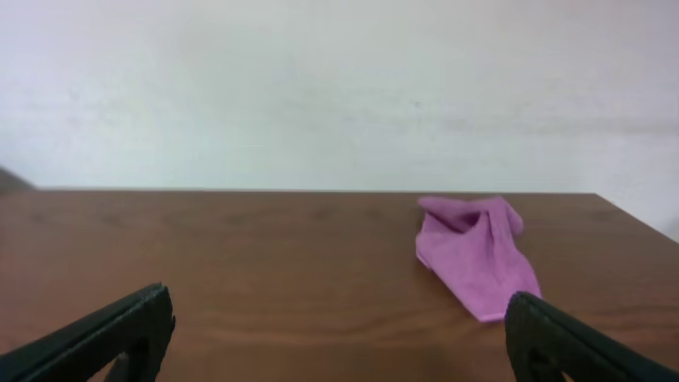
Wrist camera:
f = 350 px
Input: need to line the fingers up with the cloth near <468, 250>, which way, left or right?
Output: Right
Input: How far must the end effector move forward until its tips are level with the cloth near <468, 250>?
Output: 273 mm
